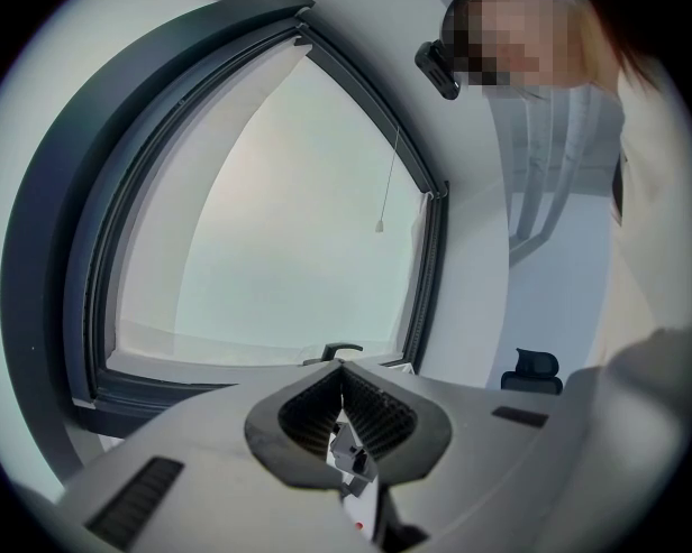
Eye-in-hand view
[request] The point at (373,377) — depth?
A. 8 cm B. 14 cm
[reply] A
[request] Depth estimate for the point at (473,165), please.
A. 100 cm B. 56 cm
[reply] B
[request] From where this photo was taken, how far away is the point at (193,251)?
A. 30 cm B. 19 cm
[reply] B
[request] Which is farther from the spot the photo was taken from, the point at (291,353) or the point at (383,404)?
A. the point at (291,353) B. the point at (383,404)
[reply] A
